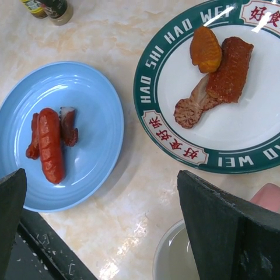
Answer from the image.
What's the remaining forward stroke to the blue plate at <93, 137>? around 13.2 centimeters
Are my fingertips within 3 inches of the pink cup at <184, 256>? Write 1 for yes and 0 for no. 0
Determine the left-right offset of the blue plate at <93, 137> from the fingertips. left by 1.5 centimeters
